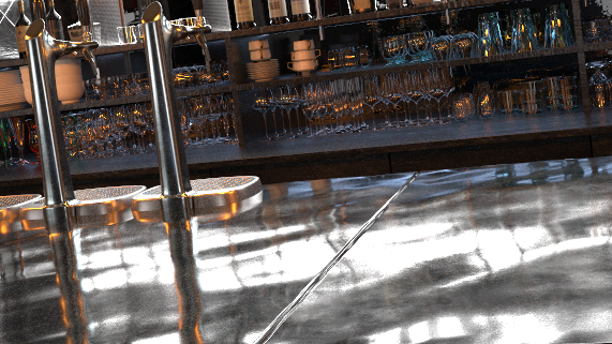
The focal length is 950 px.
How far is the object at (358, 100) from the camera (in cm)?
422.4
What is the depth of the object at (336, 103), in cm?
439.5
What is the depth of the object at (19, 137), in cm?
466.1
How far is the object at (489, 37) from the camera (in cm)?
393.7
